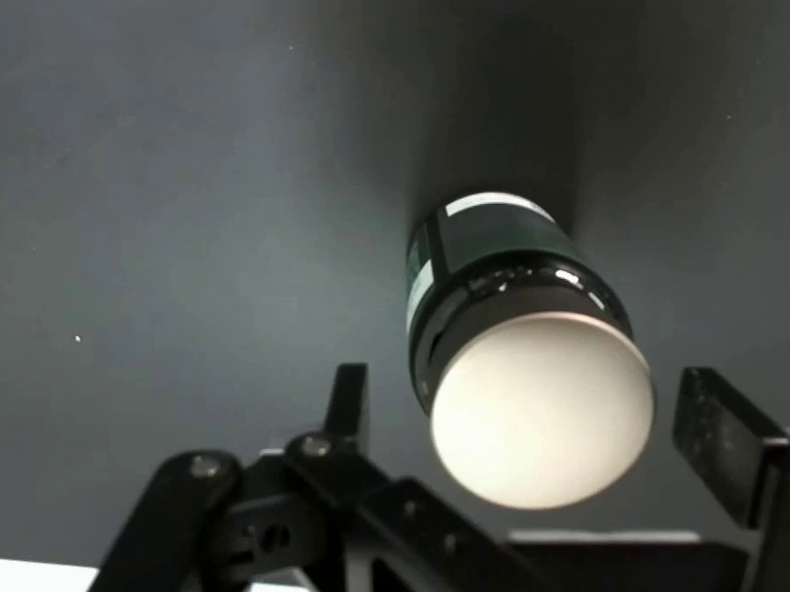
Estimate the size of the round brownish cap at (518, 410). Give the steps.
Real span ~ 5.3 cm
Opposite edges: (432, 410), (653, 410)
Apparent span = 653 - 432 = 221 px
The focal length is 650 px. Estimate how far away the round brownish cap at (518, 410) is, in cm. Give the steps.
Depth = focal length * real span / apparent span = 650 * 5.3 / 221 = 15.6 cm
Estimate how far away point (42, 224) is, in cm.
25.4
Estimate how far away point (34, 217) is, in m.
0.253
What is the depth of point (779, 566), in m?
0.080
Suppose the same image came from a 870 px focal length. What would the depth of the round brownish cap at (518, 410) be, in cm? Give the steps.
Depth = focal length * real span / apparent span = 870 * 5.3 / 221 = 20.9 cm
